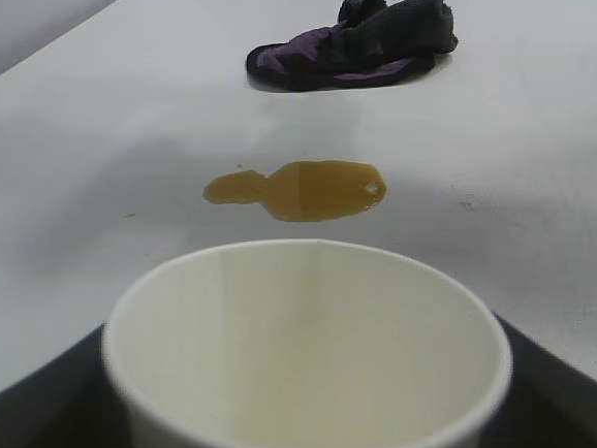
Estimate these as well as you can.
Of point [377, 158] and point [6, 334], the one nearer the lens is point [6, 334].
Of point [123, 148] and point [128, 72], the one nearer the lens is point [123, 148].
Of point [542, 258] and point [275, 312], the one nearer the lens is point [275, 312].
